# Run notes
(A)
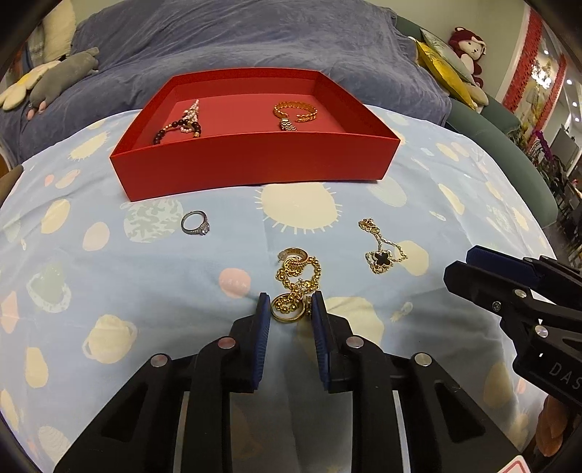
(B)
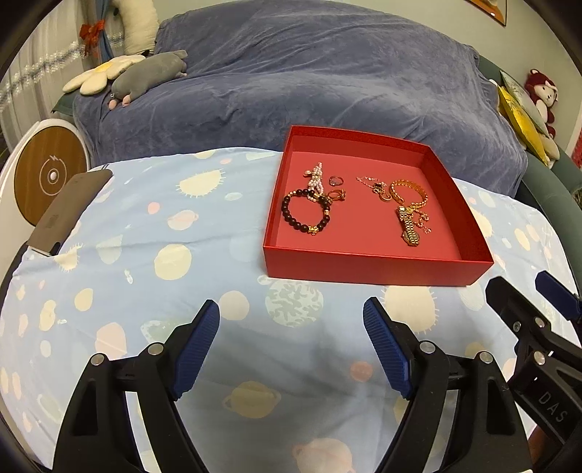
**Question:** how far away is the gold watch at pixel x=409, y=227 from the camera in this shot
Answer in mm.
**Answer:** 246

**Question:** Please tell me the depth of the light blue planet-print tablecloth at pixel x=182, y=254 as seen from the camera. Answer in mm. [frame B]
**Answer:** 223

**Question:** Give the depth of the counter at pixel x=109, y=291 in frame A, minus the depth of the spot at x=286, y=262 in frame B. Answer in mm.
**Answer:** -80

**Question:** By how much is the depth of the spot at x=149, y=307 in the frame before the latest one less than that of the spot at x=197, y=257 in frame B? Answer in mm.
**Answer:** 111

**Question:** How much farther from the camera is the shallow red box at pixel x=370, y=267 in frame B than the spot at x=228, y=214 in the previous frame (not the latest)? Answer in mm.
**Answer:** 26

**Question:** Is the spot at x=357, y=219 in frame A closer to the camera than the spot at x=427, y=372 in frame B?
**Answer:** no

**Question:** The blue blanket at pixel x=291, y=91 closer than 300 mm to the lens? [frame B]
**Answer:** no

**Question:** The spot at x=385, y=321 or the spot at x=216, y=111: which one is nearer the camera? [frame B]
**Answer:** spot at x=385, y=321

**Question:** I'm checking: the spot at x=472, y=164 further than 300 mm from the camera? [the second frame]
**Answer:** yes

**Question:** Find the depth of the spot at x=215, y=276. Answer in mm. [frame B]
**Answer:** 211

